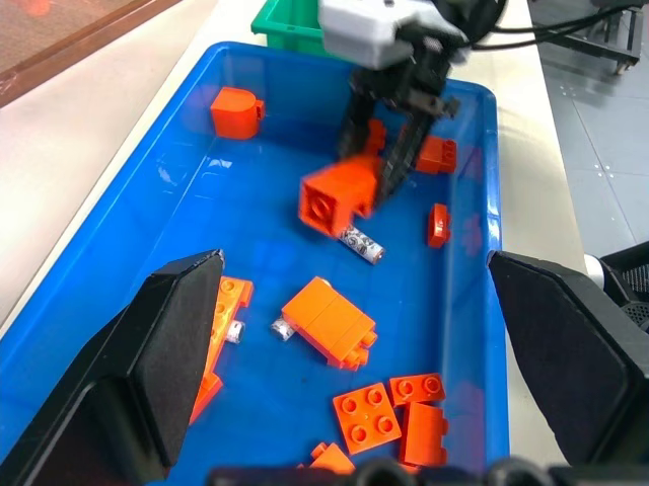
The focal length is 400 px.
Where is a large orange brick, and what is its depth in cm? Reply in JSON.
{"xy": [339, 197], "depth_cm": 23.9}
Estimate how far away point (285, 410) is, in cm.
21.3
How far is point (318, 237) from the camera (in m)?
0.275
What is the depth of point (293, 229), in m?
0.278
